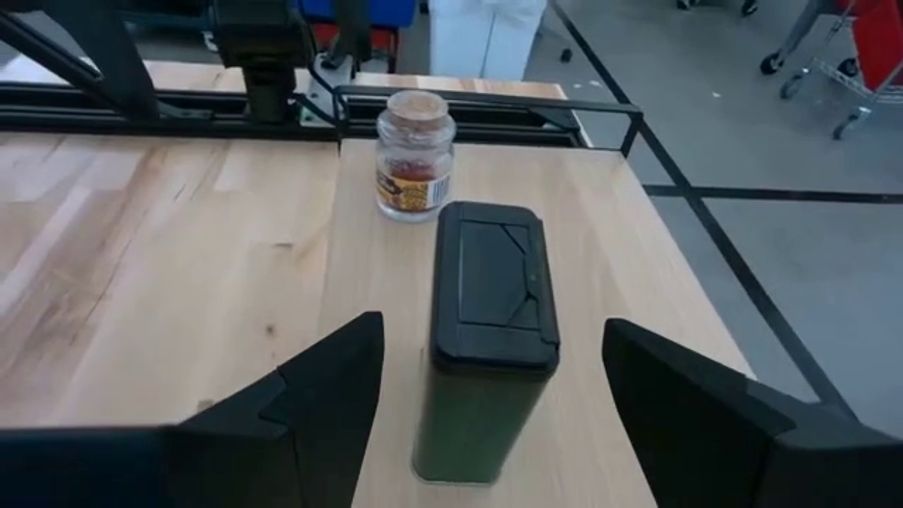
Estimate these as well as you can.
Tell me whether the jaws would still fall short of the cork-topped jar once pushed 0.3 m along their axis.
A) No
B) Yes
A
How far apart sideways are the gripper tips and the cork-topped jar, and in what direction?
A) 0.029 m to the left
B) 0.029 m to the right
A
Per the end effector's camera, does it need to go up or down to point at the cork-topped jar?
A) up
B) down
A
